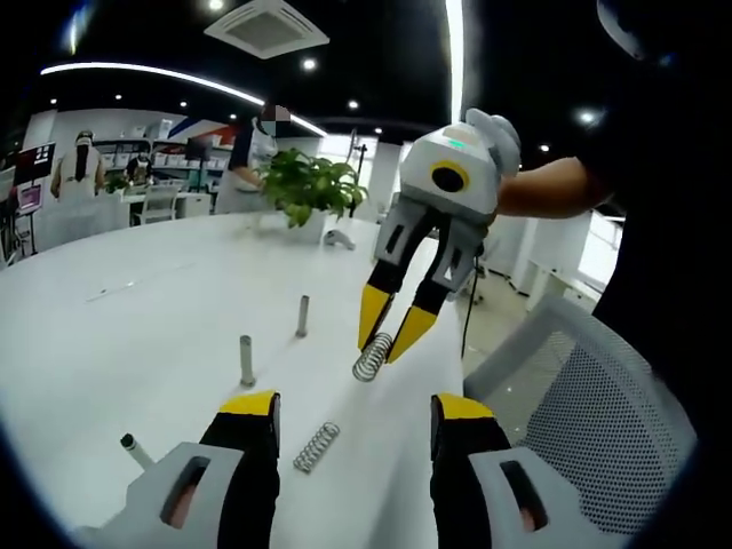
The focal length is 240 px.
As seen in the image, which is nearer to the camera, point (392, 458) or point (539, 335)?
point (392, 458)

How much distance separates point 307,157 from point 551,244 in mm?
4905

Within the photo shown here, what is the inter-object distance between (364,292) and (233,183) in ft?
4.901

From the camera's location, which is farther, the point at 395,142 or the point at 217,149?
the point at 395,142

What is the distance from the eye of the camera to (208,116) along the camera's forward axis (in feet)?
11.398

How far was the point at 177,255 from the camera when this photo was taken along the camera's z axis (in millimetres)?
486

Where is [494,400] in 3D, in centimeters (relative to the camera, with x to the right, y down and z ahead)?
(16.7, 14.8, 24.6)

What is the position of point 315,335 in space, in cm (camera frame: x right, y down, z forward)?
(-6.5, 7.2, 32.6)

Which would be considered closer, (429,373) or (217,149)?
(429,373)

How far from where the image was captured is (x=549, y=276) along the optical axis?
281.5cm

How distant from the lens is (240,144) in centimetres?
116.6

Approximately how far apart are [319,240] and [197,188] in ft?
11.940

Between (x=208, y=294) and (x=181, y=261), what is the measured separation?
0.687 ft

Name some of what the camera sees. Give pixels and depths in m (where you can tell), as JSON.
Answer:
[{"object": "mesh chair", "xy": [594, 422]}, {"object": "potted plant", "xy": [309, 182], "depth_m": 0.718}]

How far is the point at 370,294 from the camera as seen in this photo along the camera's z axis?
0.586ft

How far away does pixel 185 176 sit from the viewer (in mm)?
3460

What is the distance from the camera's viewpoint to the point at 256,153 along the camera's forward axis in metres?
1.224

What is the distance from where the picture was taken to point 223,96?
3.315m
